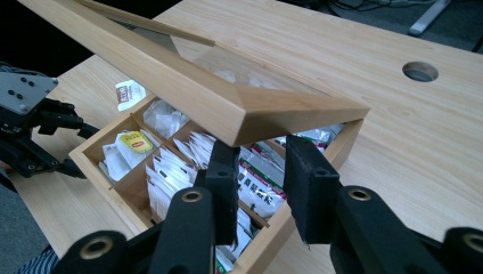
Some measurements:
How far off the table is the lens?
The lens's height over the table is 280 mm.
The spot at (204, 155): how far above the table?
Relative to the table, the height of the spot at (204, 155) is 68 mm.
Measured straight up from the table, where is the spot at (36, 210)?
The spot at (36, 210) is 0 mm above the table.
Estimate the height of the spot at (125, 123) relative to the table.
The spot at (125, 123) is 68 mm above the table.
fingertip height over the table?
To bring its tips level with the table, the hand must descend 184 mm.
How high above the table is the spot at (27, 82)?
Relative to the table, the height of the spot at (27, 82) is 129 mm.
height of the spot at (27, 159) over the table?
Measured up from the table, the spot at (27, 159) is at 67 mm.
